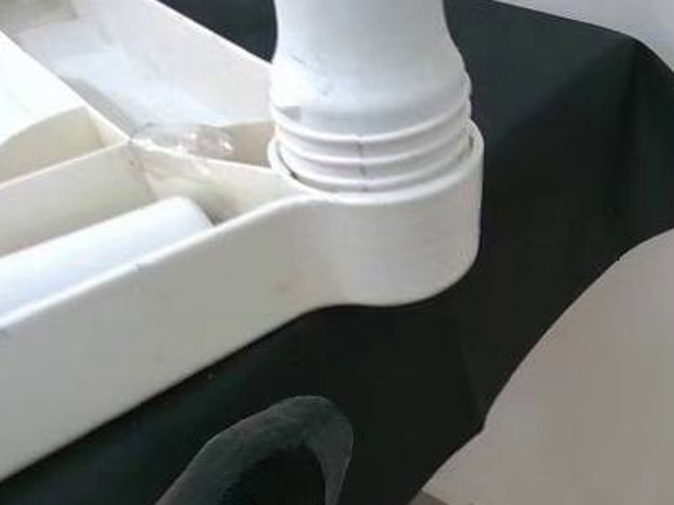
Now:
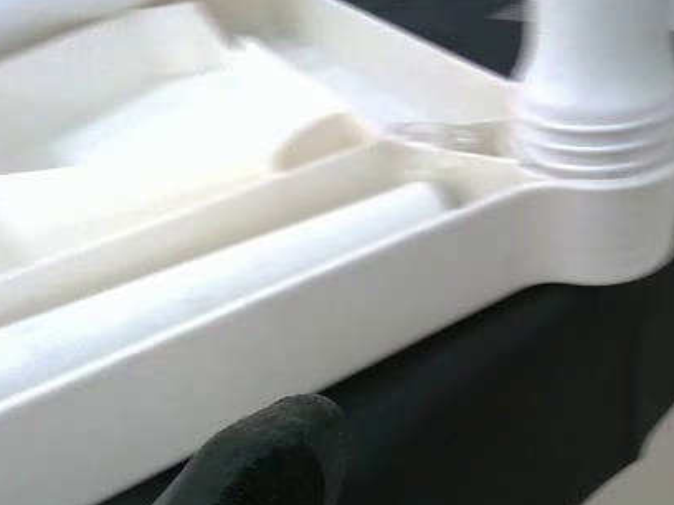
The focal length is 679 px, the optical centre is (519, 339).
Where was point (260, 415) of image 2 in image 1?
on the gripper
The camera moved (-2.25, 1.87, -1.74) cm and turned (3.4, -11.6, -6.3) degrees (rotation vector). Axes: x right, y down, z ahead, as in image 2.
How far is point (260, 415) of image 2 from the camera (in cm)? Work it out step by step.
Match in image 1: it moves with the camera, so can't triangulate
Depth by eye ≈ 9.3 cm
